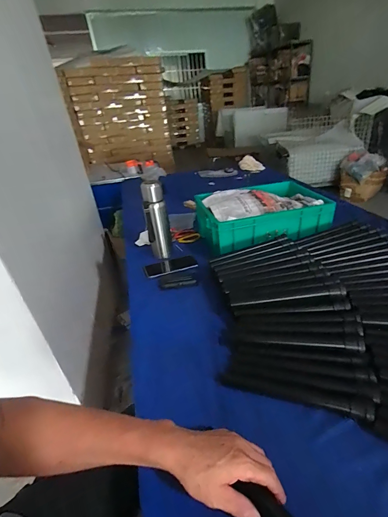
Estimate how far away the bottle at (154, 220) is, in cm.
90.9
